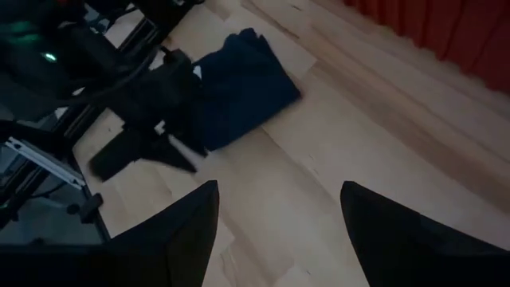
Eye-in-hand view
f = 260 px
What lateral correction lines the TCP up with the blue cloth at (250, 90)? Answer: Left by 2.1 centimetres
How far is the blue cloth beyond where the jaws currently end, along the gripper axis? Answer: 33.4 centimetres
